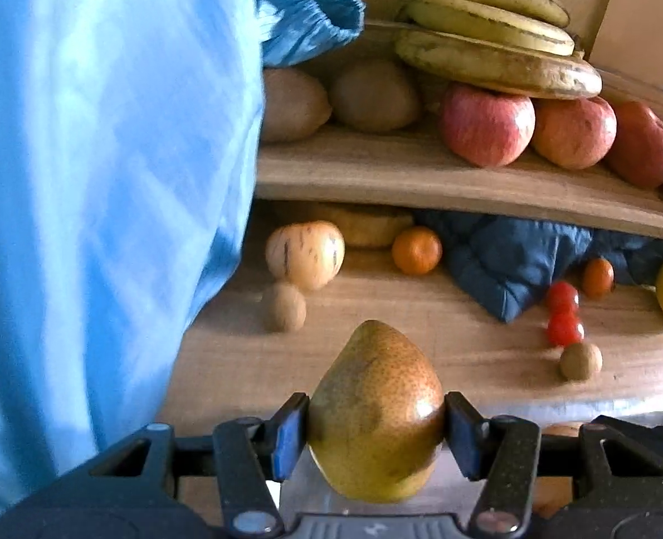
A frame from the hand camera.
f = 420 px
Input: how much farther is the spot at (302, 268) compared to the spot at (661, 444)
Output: 129 mm
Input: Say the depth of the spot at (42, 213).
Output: 106 mm
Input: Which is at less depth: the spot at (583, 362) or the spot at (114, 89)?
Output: the spot at (114, 89)
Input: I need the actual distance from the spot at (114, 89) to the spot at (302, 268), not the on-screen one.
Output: 144 mm
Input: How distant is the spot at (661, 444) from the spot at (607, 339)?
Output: 152 mm
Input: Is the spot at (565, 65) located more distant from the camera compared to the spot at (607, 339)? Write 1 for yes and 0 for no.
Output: 0
